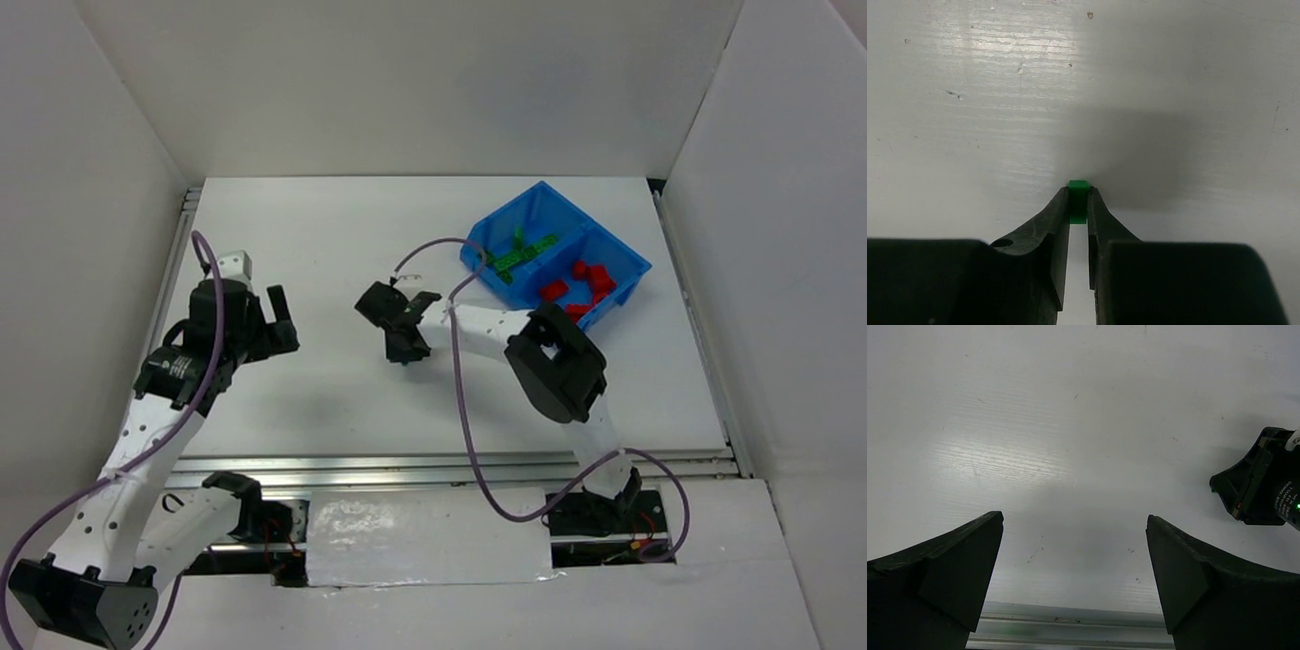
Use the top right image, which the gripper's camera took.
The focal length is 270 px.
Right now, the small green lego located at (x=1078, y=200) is 0.7cm from the gripper tips.
